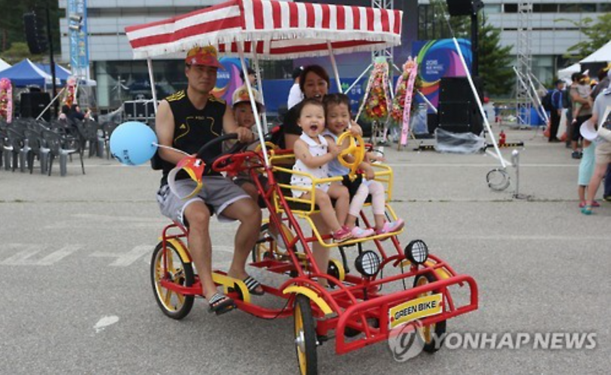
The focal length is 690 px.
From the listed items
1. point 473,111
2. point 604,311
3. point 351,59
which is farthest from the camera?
point 351,59

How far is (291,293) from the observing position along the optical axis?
412 centimetres

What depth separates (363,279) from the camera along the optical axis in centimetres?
449

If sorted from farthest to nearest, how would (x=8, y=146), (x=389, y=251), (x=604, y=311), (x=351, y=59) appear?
1. (x=351, y=59)
2. (x=8, y=146)
3. (x=389, y=251)
4. (x=604, y=311)

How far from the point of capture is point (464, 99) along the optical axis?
57.7ft

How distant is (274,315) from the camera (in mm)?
4230

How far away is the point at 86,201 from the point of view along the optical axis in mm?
10516

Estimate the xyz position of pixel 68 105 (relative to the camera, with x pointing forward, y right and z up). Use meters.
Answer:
(22.78, -7.84, 2.73)

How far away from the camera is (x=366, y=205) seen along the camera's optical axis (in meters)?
4.53

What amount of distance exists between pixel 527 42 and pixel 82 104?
746 inches

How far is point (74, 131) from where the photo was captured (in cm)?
1803

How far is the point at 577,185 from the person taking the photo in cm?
1127

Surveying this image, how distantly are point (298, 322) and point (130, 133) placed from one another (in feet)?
5.64

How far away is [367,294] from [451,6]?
11.7 metres

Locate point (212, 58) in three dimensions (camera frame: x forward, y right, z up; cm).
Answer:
(476, -64, 90)

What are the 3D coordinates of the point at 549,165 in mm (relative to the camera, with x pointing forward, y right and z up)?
(14367, 5096, 462)

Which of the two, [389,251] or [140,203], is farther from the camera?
[140,203]

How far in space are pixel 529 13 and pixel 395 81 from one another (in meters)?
8.68

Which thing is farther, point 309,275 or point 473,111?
point 473,111

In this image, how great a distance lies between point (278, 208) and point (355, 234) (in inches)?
22.5

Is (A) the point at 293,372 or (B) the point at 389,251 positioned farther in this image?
(B) the point at 389,251

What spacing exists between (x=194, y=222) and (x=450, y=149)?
1392 cm

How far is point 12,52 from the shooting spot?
59906mm
